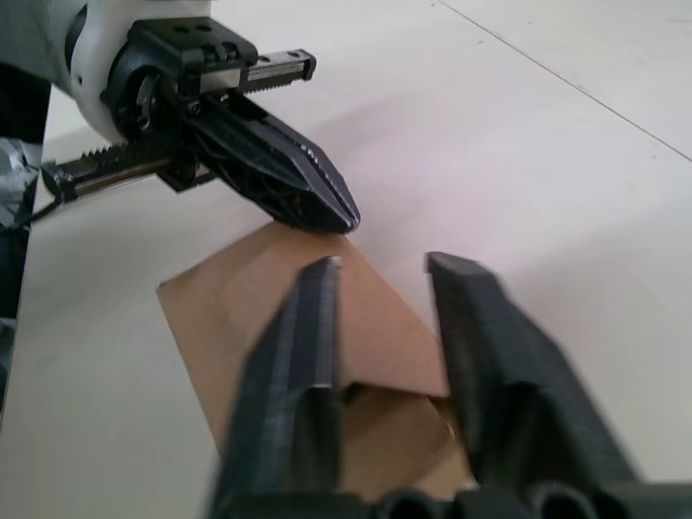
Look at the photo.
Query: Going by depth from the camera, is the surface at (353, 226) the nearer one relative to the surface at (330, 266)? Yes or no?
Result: No
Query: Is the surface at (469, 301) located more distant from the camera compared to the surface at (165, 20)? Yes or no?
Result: No
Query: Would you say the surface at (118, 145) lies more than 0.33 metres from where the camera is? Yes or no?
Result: No
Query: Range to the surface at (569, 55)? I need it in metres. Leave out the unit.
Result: 0.303
